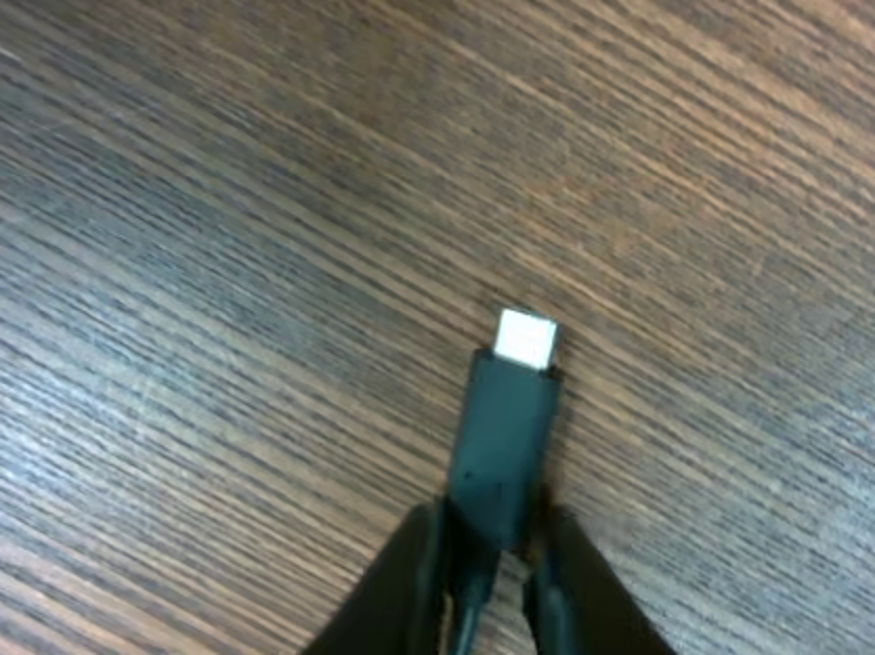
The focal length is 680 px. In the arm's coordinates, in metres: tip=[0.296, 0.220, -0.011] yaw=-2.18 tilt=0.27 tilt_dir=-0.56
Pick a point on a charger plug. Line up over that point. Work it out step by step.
Charger plug: at (508, 435)
Spot straight below the gripper: (489, 537)
Offset right in the image ≈ 0.003 m
Offset up in the image ≈ 0.017 m
Image right, in the arm's axes = (cos(yaw), sin(yaw)) = (cos(-2.18), sin(-2.18)) = (-0.572, -0.820)
Image up, in the arm's axes = (-sin(yaw), cos(yaw)) = (0.820, -0.572)
Move = offset right × image right + offset up × image up = 0.003 × (-0.572, -0.820) + 0.017 × (0.820, -0.572) = (0.012, -0.012) m
New position = tip + move = (0.296, 0.220) + (0.012, -0.012) = (0.308, 0.208) m
Length of the move = √(0.012² + (-0.012)²) = 0.017 m
Lined up to begin with (within 0.02 m)? 0.017 < 0.02, so yes
